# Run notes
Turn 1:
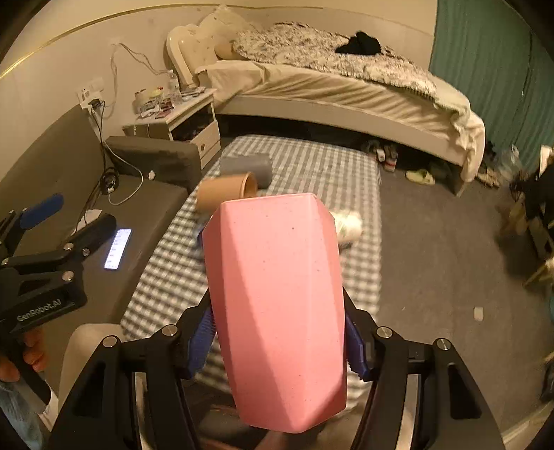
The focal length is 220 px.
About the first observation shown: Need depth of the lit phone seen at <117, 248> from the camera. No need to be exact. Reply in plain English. Relative to the camera, the lit phone seen at <117, 248> sits at a depth of 0.59 m.
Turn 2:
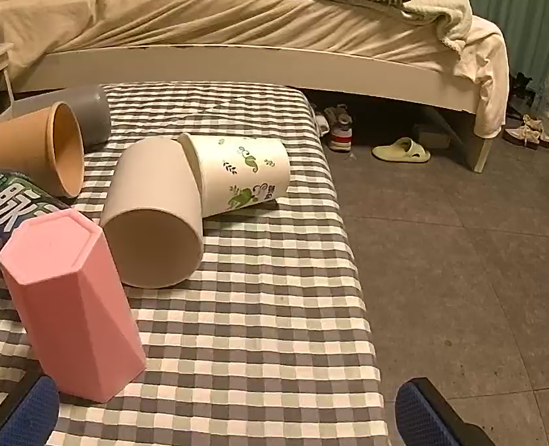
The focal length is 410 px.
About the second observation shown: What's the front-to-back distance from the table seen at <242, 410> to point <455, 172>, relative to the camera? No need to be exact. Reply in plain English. The depth gap between the table seen at <242, 410> and the farther point <455, 172> is 1.31 m.
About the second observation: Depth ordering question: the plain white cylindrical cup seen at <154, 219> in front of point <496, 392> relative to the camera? yes
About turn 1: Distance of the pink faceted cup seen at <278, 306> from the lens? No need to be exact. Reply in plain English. Along the camera's viewing axis, the pink faceted cup seen at <278, 306> is 0.08 m out.
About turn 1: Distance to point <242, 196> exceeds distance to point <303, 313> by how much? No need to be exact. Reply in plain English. Along the optical axis, point <242, 196> is offset behind point <303, 313> by 0.26 m.
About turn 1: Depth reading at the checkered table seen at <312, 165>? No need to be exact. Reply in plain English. The distance from the camera to the checkered table seen at <312, 165> is 0.50 m.
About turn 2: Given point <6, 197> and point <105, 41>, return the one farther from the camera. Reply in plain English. Of the pair point <6, 197> and point <105, 41>, the one farther out is point <105, 41>.
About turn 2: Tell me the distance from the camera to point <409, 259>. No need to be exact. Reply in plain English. The camera is separated from point <409, 259> by 1.09 m.
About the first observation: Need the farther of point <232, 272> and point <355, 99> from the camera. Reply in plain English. Comparing point <232, 272> with point <355, 99>, the object at greater depth is point <355, 99>.
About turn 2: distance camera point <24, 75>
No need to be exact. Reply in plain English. From the look of it, point <24, 75> is 1.20 m from the camera.
